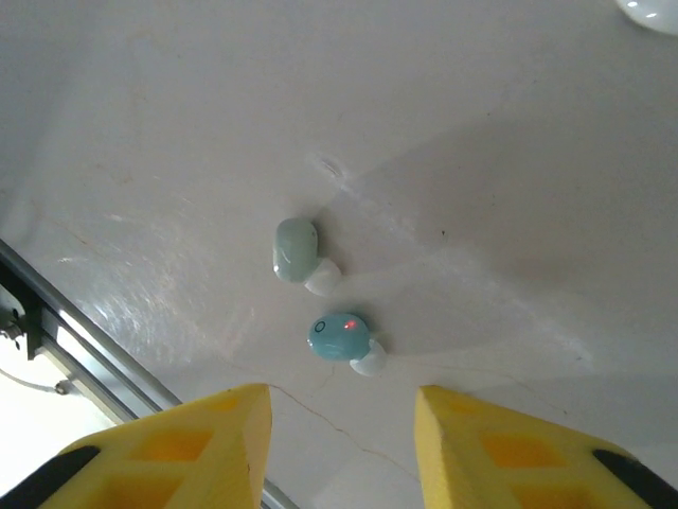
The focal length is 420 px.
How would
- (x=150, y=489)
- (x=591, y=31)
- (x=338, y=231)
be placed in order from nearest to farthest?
1. (x=150, y=489)
2. (x=591, y=31)
3. (x=338, y=231)

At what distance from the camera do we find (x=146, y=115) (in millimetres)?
153

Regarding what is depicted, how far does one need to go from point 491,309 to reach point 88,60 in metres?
0.168

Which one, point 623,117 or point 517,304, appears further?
point 517,304

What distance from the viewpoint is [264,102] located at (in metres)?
0.127

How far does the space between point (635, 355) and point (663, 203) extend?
0.040 meters

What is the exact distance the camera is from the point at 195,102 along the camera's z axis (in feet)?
0.458

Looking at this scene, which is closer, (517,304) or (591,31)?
(591,31)

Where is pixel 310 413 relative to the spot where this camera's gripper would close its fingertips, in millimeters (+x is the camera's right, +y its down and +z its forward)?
(-12, 34, 83)

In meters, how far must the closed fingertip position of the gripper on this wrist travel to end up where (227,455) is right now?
0.037

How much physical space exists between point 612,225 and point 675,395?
0.158ft

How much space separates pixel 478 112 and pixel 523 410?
0.294 feet

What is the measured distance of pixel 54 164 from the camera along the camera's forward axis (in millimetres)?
194

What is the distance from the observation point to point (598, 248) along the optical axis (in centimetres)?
10.0

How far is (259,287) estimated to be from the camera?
0.528 feet

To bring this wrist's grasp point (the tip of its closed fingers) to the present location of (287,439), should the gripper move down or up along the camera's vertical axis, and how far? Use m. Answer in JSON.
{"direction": "down", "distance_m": 0.052}

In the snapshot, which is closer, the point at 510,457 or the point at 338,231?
the point at 510,457

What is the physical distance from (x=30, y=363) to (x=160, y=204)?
23.5cm

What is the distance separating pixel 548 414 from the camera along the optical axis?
0.405 feet

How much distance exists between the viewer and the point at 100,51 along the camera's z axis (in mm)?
151

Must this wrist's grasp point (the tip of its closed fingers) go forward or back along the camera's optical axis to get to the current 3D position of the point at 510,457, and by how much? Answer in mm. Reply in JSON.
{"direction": "back", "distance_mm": 23}

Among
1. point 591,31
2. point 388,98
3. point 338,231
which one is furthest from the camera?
point 338,231

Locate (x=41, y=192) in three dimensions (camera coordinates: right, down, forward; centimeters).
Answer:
(-14.9, -3.1, 20.8)

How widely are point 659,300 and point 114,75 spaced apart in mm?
185

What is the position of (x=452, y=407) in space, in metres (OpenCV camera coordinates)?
(0.022, 0.029, 0.078)

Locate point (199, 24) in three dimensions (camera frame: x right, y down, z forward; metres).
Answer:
(-0.042, -0.071, 0.127)

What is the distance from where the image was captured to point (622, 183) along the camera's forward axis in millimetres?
92
